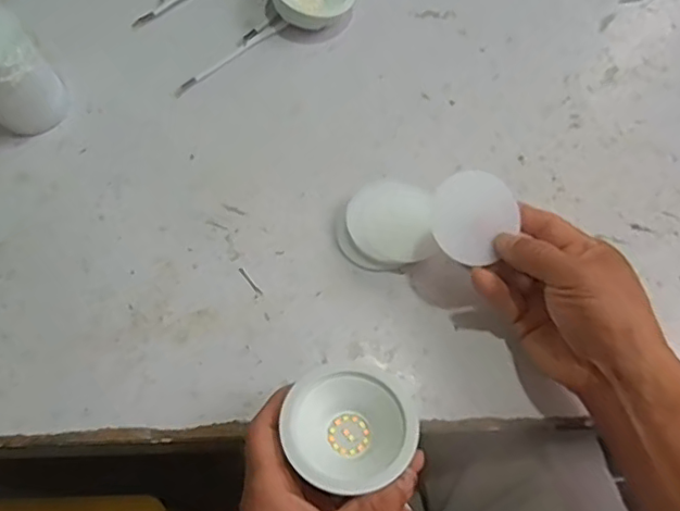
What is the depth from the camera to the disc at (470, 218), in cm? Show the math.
Opposite edges: (474, 169), (474, 267)
Actual size across the view ≈ 6.1 cm
Size in pixels = 267 − 169 = 98 px
Focal length ≈ 640 px
Depth = focal length × actual size ÷ size in pixels = 640 × 6.1 ÷ 98 = 39.8 cm
